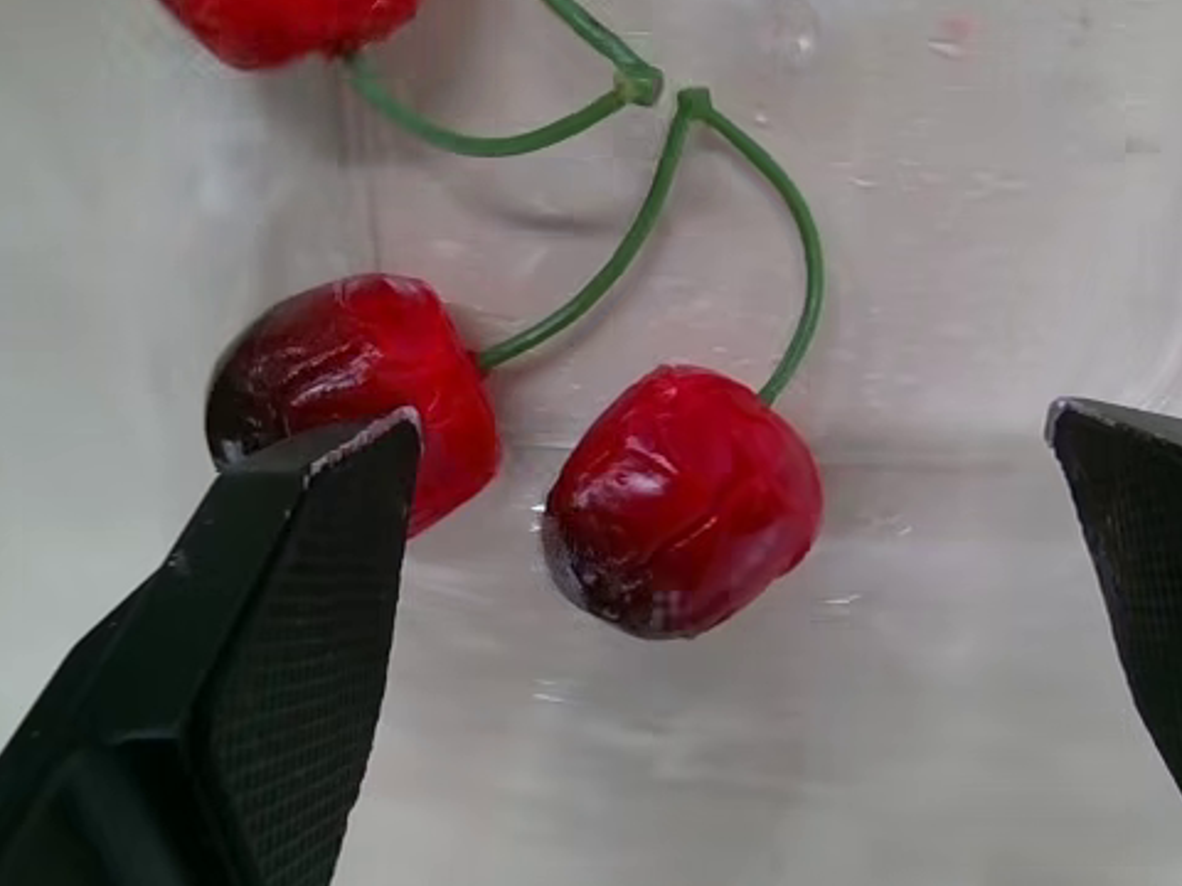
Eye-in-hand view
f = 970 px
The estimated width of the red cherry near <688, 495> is 3 cm.
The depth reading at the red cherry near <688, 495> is 10 cm.
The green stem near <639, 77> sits 11 cm from the camera.
